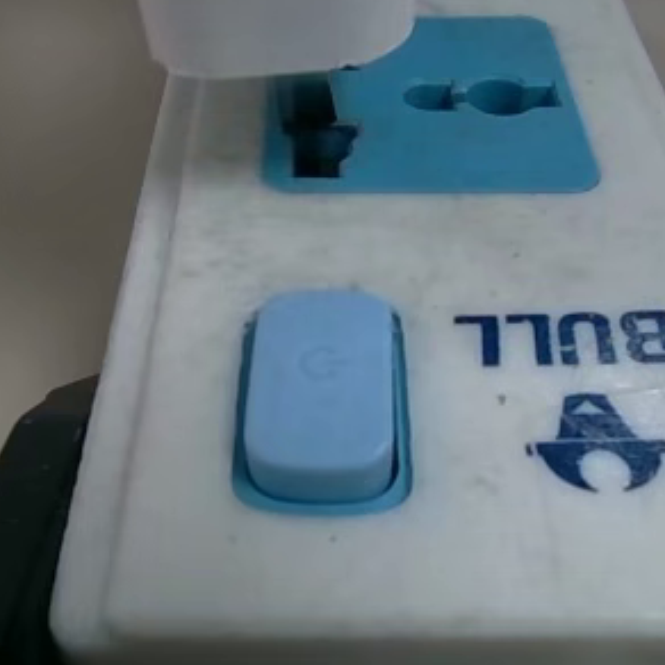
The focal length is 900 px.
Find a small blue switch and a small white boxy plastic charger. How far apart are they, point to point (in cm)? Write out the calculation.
Small blue switch: pixel (319, 365), depth ~ 6.8 cm
Small white boxy plastic charger: pixel (456, 497), depth ~ 6.4 cm
Difference in the image plane ~ 1.3 cm
Depth difference = 6.8 - 6.4 = 0.4 cm
Straight-line distance = sqrt(difference in the image plane**2 + depth difference**2) = sqrt(1.3**2 + 0.4**2) = 1.4 cm
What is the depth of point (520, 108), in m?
0.097
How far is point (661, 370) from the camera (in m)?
0.071
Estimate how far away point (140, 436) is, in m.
0.068
